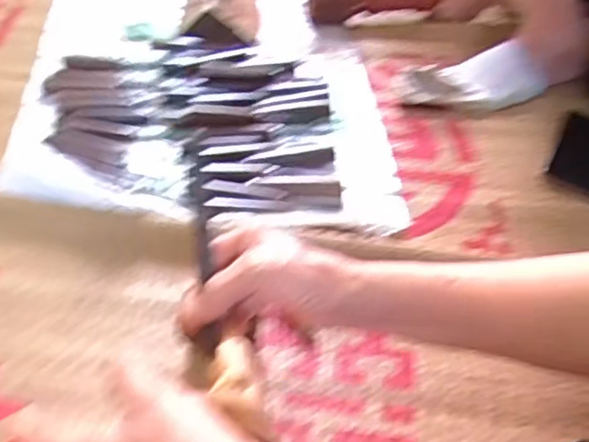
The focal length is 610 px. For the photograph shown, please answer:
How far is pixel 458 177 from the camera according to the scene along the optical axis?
0.77 metres

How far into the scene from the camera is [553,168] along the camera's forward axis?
2.543 ft

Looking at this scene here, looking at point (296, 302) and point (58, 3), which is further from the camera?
point (58, 3)

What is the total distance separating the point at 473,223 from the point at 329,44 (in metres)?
0.37

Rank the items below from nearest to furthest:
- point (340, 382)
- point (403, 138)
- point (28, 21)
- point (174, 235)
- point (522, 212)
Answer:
1. point (340, 382)
2. point (174, 235)
3. point (522, 212)
4. point (403, 138)
5. point (28, 21)

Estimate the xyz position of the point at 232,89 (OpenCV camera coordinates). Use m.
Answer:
(-0.085, -0.179, 0.817)

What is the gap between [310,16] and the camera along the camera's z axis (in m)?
0.93

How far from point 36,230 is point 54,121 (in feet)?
0.59

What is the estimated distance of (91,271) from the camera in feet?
2.10

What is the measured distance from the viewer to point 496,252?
2.212 ft

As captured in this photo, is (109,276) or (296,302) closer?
(296,302)

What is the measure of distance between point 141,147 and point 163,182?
2.69 inches

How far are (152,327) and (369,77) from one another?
0.48m

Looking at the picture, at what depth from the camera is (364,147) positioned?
0.78m

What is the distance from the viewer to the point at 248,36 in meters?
0.91

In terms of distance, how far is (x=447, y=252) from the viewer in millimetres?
668

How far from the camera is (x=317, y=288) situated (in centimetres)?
41.5

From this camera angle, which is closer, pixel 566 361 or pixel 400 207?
pixel 566 361

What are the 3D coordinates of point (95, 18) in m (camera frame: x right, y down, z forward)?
(-0.318, -0.324, 0.936)

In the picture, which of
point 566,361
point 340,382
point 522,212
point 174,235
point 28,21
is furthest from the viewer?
point 28,21

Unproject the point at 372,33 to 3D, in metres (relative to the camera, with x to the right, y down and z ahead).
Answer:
(0.124, -0.298, 0.961)

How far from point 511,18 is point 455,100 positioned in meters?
0.24

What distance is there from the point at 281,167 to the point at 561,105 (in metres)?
0.41
